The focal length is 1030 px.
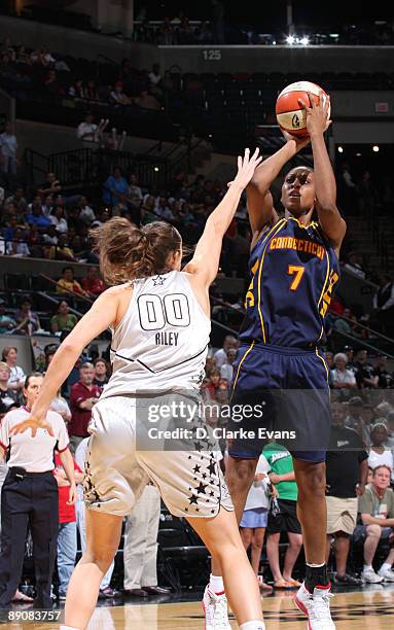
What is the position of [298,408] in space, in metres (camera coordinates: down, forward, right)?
(0.48, 5.37, 0.53)

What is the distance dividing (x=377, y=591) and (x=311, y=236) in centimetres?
599

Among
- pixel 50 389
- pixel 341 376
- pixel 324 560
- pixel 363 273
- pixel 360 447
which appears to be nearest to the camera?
pixel 50 389

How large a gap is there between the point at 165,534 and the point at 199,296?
22.8ft

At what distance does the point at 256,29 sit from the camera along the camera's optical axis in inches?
1169

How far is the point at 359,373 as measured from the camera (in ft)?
55.1

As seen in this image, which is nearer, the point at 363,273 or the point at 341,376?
the point at 341,376

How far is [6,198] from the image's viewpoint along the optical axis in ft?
63.0

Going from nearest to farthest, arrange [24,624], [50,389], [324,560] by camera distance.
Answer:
[50,389] → [324,560] → [24,624]

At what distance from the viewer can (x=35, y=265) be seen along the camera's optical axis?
57.7ft

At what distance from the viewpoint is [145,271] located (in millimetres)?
4605

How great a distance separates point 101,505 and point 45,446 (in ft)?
15.7

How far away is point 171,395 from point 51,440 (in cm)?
478

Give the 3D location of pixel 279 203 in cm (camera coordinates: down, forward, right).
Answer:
(-242, 2239, 178)

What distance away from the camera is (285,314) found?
5.37 metres

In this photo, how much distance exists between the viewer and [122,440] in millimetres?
4234

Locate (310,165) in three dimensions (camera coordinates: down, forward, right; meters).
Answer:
(-3.66, 25.30, 2.77)

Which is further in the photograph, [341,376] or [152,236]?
[341,376]

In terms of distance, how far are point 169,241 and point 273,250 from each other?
95cm

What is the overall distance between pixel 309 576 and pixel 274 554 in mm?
5580

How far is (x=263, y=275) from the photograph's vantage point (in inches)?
215

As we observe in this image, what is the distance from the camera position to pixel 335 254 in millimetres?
5562

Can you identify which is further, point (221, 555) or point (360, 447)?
point (360, 447)
